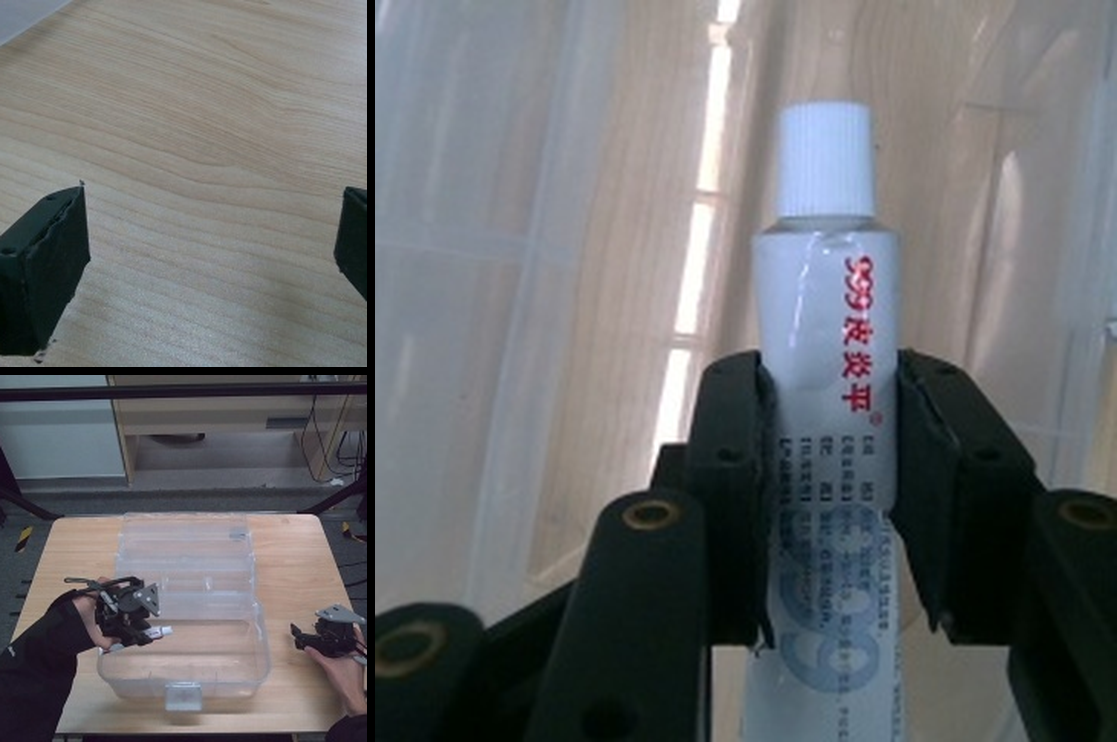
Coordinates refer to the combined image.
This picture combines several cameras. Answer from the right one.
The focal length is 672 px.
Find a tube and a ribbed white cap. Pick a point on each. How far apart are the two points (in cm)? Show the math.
Tube: at (834, 384), depth ≈ 9.7 cm
Ribbed white cap: at (824, 152), depth ≈ 10.1 cm
Gap across the image ≈ 3.5 cm
Depth gap = 10.1 - 9.7 = 0.4 cm
Distance = sqrt(gap across the image^2 + depth gap^2) = sqrt(3.5^2 + 0.4^2) = 3.5 cm
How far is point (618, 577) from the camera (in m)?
0.062
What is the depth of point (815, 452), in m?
0.098
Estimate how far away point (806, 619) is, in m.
0.097
